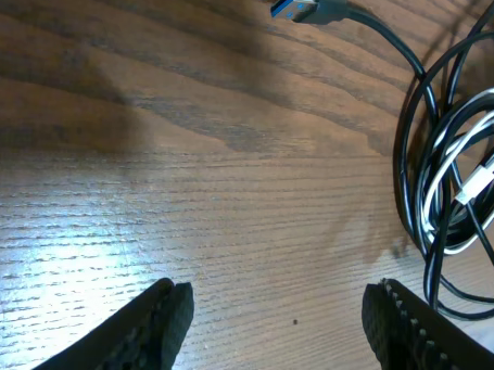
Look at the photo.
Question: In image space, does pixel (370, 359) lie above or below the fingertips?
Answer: Below

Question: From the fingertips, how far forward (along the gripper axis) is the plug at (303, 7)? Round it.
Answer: Approx. 7 centimetres

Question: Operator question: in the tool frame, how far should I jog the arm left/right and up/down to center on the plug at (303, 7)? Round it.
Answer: Right 1 centimetre, up 7 centimetres

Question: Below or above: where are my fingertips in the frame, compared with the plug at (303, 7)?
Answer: Below

